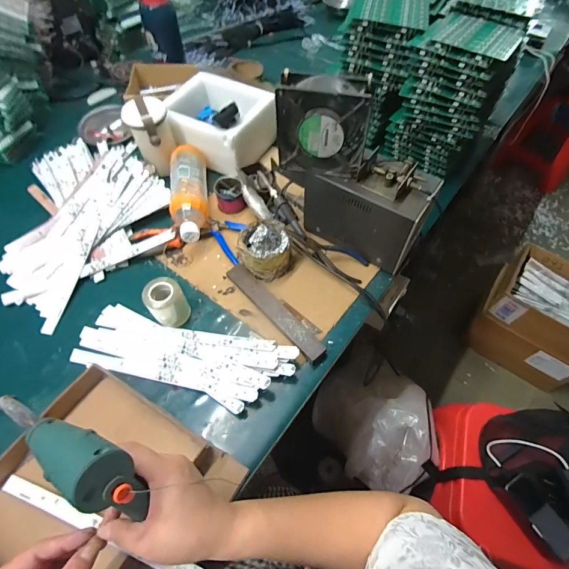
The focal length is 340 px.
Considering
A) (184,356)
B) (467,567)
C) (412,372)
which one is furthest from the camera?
(412,372)

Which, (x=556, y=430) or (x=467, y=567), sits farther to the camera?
(x=556, y=430)

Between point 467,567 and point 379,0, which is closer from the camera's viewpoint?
point 467,567

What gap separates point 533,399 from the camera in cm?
104.7

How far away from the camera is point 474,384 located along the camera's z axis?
1158 mm

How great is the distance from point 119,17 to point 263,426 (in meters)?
1.074

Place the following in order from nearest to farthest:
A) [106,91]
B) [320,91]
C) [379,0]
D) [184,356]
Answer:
[320,91] < [184,356] < [379,0] < [106,91]

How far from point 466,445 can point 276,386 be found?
45.9 cm

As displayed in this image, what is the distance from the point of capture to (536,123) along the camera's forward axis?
162.8cm

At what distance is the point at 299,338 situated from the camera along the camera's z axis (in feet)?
1.656

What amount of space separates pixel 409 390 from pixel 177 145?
0.742 meters

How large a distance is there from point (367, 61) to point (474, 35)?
0.184 metres

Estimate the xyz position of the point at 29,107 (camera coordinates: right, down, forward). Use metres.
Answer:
(-0.544, -0.375, 0.783)

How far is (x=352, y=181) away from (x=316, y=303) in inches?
7.60

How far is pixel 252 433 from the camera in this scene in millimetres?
446

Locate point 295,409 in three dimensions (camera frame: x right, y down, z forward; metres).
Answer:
(0.017, 0.175, 0.461)

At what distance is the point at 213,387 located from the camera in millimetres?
470

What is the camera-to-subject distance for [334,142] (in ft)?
1.530

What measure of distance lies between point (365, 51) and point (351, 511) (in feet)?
2.476

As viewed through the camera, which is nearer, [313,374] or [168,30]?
[313,374]

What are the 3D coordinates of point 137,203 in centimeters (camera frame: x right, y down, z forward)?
(-26.5, -14.3, 64.3)

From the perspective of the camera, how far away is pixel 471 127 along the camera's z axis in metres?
0.619

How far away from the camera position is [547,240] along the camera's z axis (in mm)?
1584
